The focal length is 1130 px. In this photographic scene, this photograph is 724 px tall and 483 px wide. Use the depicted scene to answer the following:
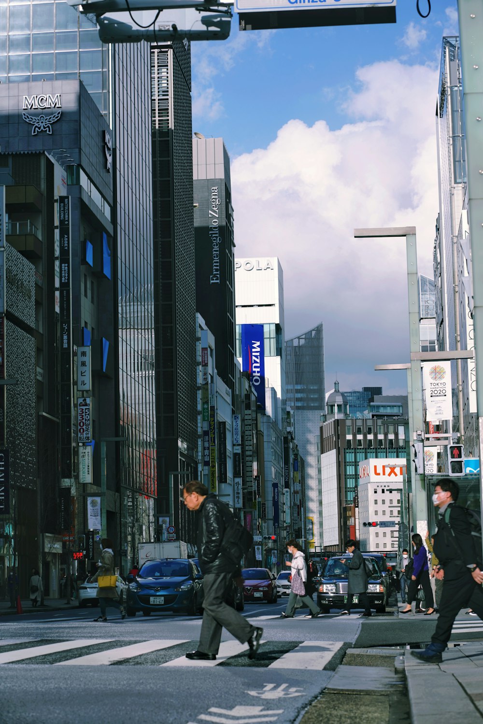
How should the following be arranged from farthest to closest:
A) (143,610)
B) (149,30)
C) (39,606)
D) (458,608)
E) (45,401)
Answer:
(45,401)
(39,606)
(143,610)
(149,30)
(458,608)

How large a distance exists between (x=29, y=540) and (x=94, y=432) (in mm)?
18315

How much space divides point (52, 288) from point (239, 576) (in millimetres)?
55445

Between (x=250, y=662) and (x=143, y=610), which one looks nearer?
(x=250, y=662)

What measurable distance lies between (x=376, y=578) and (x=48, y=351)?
37.3 meters

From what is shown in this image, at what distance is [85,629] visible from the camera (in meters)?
18.2

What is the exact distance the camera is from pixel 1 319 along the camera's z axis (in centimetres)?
5428

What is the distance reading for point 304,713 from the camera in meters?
7.14

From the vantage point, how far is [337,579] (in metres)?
29.6

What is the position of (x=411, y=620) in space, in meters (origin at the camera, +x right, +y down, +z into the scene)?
(3.34, 5.07, 22.16)

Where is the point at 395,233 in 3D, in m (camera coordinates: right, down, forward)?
(4.20, -3.51, 30.78)

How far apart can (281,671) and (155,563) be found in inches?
721

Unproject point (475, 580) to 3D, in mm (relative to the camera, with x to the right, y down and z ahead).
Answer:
(2143, 2003, 10367)

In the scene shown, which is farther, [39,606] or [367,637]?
[39,606]

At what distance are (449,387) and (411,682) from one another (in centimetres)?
2552

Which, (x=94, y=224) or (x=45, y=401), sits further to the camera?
(x=94, y=224)

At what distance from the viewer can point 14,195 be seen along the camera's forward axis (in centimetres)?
6375

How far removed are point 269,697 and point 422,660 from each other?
9.90ft

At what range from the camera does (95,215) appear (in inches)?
2940

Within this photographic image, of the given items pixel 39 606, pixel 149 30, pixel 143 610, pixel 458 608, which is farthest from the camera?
pixel 39 606

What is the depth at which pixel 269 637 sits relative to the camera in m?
15.2

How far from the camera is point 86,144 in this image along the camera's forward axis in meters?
74.4

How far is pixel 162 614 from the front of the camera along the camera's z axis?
28578mm
